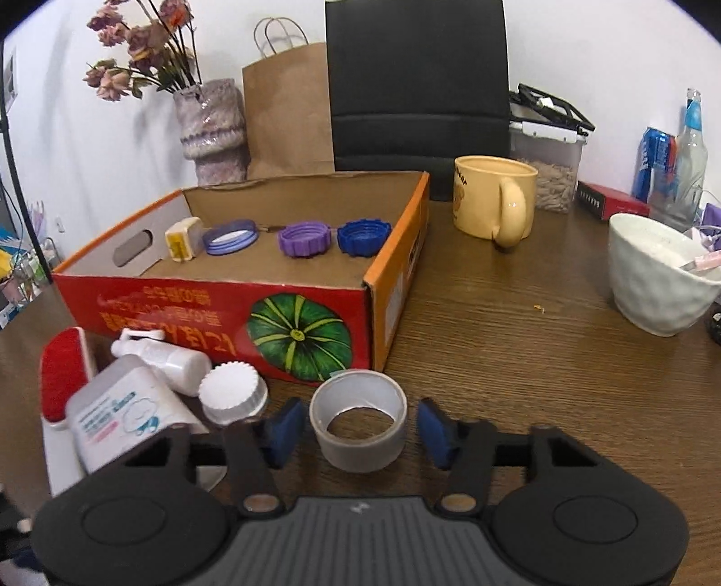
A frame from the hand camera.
Question: Give me the range from the camera to the grey tape roll at column 358, row 423. Report lengths in inches.
Answer: Around 6.5 inches.

Question: Give me the range from the camera to the white cap at column 232, row 393. Report lengths in inches.
Answer: Around 6.7 inches.

Question: Give me the range from the camera to the food container at column 545, row 152. Report lengths in inches.
Answer: Around 15.0 inches.

Question: Give me the range from the camera to pixel column 246, row 183. Report lengths in inches.
Answer: Around 15.1 inches.

Question: Give me the range from the camera to pixel column 431, row 361. Report lengths in inches.
Answer: Around 8.0 inches.

Question: Give me the range from the camera to the flower vase at column 215, row 130. Report lengths in inches.
Answer: Around 21.2 inches.

Question: If you measured straight from the red cardboard box at column 226, row 310 to the yellow mug at column 497, row 203 with a ruler, what would you get in inches?
Answer: approx 10.8 inches

Question: which one is more distant the red cardboard box at column 226, row 310 or the yellow mug at column 497, row 203
Answer: the yellow mug

